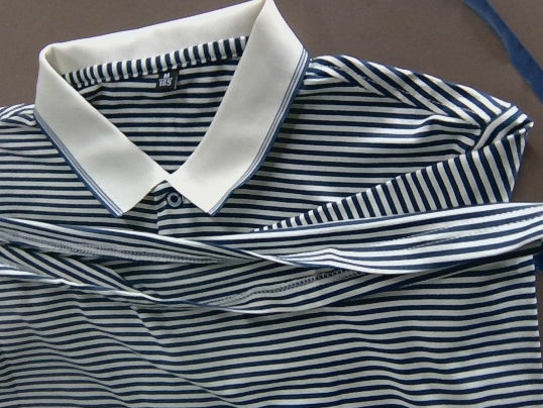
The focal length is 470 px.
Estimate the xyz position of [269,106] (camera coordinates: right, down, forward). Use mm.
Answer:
(-1, -60, 287)

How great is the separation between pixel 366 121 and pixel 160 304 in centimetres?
17.8

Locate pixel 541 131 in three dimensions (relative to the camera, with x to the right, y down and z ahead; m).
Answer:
(0.149, -0.040, 0.257)

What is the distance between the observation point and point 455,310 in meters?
0.276

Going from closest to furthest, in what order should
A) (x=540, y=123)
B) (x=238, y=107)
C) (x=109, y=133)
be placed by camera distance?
(x=540, y=123)
(x=238, y=107)
(x=109, y=133)

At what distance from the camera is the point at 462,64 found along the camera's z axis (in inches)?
10.37

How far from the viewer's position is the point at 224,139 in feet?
0.982

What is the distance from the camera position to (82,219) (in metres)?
0.331

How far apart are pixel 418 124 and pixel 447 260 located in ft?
0.261

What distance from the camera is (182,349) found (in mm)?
319

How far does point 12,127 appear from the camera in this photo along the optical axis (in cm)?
33.6

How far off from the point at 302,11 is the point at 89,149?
0.166 meters

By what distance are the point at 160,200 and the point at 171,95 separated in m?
0.070

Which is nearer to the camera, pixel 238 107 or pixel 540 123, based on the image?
pixel 540 123

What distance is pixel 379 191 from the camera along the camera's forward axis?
11.04 inches

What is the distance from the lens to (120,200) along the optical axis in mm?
316

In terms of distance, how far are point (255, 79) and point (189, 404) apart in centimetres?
22.4

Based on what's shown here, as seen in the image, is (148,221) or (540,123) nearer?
(540,123)

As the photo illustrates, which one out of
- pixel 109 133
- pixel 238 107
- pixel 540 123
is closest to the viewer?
pixel 540 123

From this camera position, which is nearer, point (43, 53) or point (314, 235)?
point (314, 235)

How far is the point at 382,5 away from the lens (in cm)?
27.2

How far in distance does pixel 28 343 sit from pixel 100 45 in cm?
22.5

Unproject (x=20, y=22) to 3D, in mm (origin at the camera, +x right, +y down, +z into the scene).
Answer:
(-177, -128, 333)
